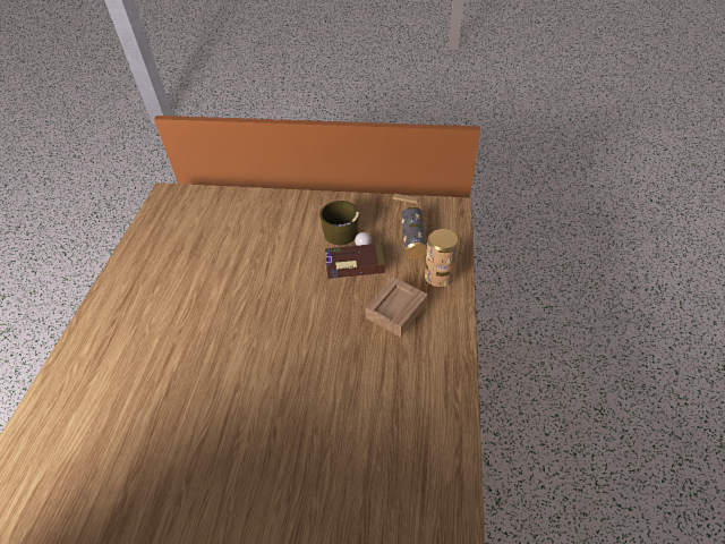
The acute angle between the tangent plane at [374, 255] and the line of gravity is 90°.
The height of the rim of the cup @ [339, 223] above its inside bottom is 63mm.
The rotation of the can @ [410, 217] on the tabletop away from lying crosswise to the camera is 89°.
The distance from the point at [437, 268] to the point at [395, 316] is 143mm.
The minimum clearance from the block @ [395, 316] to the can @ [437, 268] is 49mm.
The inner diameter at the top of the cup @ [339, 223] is 83mm.
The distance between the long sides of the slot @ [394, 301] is 44mm.
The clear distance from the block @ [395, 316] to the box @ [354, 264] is 45mm.
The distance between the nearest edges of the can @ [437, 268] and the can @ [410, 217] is 28mm.
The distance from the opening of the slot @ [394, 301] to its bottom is 8mm.
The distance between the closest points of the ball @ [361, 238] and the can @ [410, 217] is 75mm.
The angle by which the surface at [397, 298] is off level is 0°.
